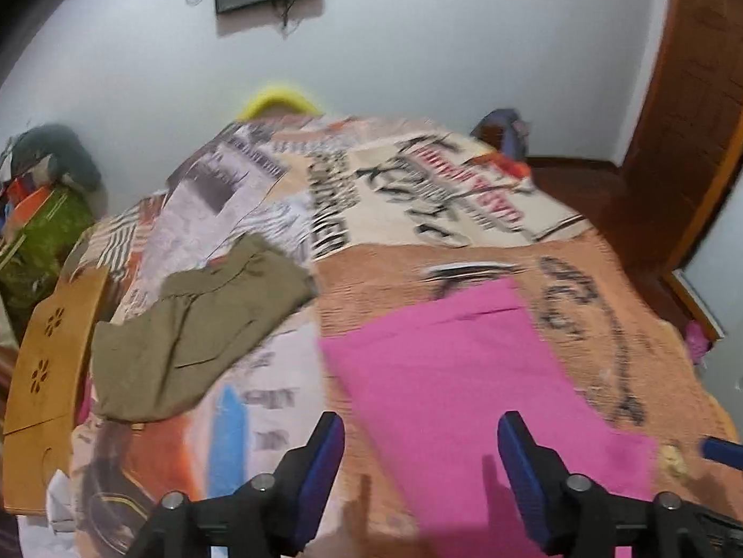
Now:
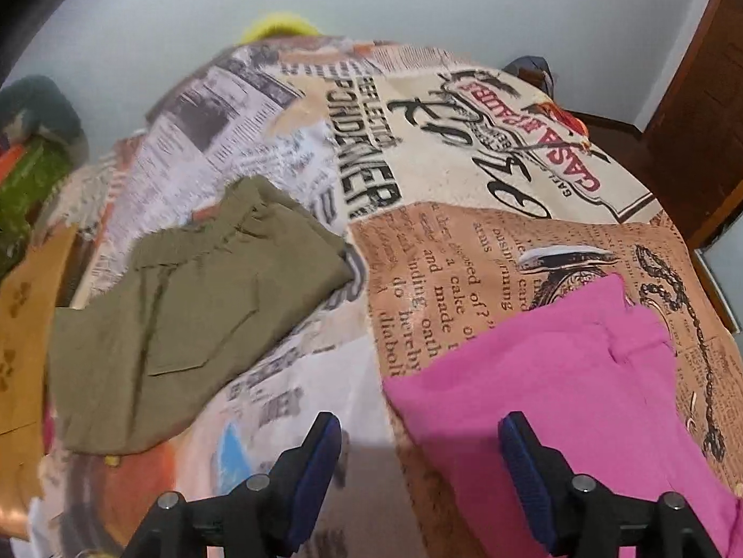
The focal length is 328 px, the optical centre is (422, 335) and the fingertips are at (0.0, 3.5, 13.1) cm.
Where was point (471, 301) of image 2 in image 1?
[382, 300]
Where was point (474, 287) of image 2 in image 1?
[386, 292]
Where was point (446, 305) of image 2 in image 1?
[365, 303]
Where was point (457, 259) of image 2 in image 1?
[379, 276]
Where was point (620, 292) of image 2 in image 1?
[507, 290]
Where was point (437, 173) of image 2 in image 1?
[378, 224]
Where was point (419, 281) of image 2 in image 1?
[349, 290]
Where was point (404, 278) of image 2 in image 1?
[340, 289]
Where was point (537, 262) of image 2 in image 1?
[435, 274]
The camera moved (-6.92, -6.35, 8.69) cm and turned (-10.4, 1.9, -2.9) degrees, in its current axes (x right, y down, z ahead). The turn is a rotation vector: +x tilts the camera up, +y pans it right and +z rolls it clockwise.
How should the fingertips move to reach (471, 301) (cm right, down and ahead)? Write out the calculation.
Same point in image 1: (382, 300)
Lens distortion: small
Corrected for the turn = (382, 300) rotated by (10.4, -1.9, 2.9) degrees = (373, 235)
Parallax in x = 373 - 471 = -98 px
Pixels from centre = 373 - 422 = -49 px
Depth = (focal length * move right - pixels from centre * move ahead) / parallax = (328 * (-6.92) - (-49) * 8.69) / (-98) = (-2269.76 - (-425.81)) / (-98) = -1843.95 / (-98) = 18.8 cm
Right of the camera = (x - centre x) * depth / focal length = (471 - 422) * 18.8 / 328 = 2.8 cm
Down from the camera = (y - centre y) * depth / focal length = (301 - 335) * 18.8 / 328 = -1.9 cm
From the fingertips = (right, down, depth) - fingertips = (2.8, -1.9, 18.8) - (0.0, 3.5, 13.1) = (2.8, -5.4, 5.7) cm
If I closed now, would that point be between the fingertips? no
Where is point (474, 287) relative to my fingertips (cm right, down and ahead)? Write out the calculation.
Same point in image 1: (386, 292)
Lens distortion: small
Corrected for the turn = (386, 292) rotated by (10.4, -1.9, 2.9) degrees = (377, 227)
Parallax in x = 377 - 474 = -97 px
Pixels from centre = 377 - 422 = -45 px
Depth = (focal length * move right - pixels from centre * move ahead) / parallax = (328 * (-6.92) - (-45) * 8.69) / (-97) = (-2269.76 - (-391.05)) / (-97) = -1878.71 / (-97) = 19.4 cm
Right of the camera = (x - centre x) * depth / focal length = (474 - 422) * 19.4 / 328 = 3.1 cm
Down from the camera = (y - centre y) * depth / focal length = (287 - 335) * 19.4 / 328 = -2.8 cm
From the fingertips = (right, down, depth) - fingertips = (3.1, -2.8, 19.4) - (0.0, 3.5, 13.1) = (3.1, -6.3, 6.3) cm
If I closed now, would that point be between the fingertips? no
